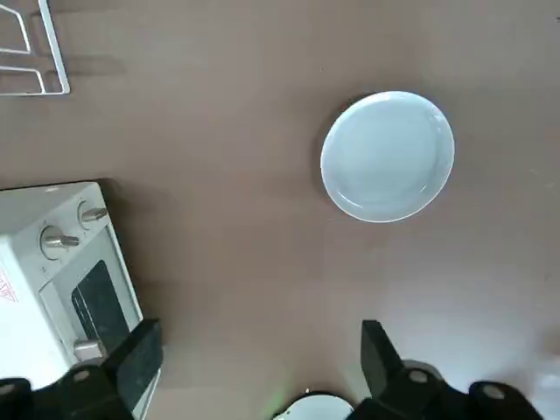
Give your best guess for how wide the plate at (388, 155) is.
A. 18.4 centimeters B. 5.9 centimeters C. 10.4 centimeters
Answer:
A. 18.4 centimeters
